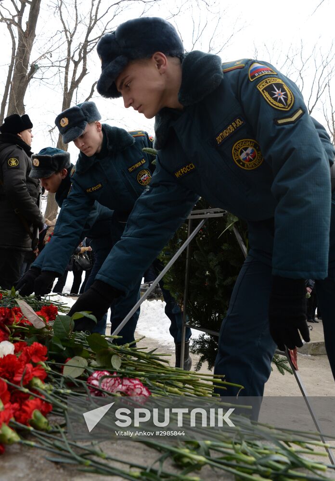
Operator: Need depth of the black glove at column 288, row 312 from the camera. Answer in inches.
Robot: 77.0 inches or so.
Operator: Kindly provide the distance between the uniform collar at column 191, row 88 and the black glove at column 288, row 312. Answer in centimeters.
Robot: They're about 75.2 centimeters apart.
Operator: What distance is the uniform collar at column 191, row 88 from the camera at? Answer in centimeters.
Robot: Looks like 219.2 centimeters.
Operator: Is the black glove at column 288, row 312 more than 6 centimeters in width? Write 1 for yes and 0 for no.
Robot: 1
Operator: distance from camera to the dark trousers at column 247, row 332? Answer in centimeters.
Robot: Roughly 231.5 centimeters from the viewpoint.
